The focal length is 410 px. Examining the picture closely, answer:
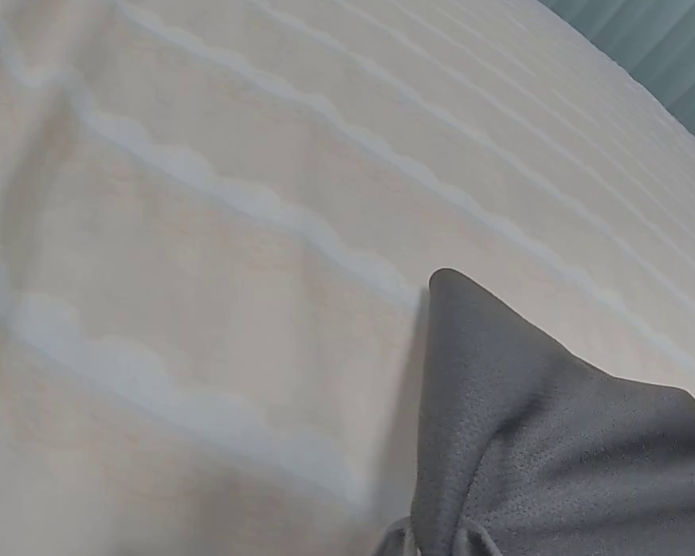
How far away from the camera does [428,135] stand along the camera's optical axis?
0.767 feet

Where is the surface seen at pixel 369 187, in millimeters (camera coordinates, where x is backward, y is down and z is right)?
(-186, -41, 9)

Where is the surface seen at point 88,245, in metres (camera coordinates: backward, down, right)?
(-0.123, -0.011, -0.081)

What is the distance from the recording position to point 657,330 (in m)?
0.224

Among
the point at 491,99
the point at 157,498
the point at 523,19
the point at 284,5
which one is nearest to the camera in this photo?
the point at 157,498

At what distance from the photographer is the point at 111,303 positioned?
11.6cm

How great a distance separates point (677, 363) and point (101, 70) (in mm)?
359

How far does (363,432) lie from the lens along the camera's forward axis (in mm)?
120

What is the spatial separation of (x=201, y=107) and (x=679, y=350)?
31.8 centimetres

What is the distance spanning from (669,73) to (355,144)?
1621mm

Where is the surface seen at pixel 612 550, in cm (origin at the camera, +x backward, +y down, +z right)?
(-11.9, 10.7, 10.0)

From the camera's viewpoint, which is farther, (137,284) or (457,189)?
(457,189)

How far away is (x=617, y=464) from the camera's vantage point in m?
0.134

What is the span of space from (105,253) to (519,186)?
225 mm

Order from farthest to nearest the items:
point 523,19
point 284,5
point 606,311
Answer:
point 523,19, point 284,5, point 606,311

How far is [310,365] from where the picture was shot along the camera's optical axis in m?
0.127

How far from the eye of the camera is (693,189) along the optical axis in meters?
0.523

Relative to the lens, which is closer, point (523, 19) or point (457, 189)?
point (457, 189)

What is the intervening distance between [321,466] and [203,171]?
0.113m

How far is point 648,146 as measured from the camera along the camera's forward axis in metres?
0.513

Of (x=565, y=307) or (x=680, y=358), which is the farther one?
(x=680, y=358)

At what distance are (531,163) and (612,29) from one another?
4.551 feet

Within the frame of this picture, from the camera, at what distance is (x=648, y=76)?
117.5 cm
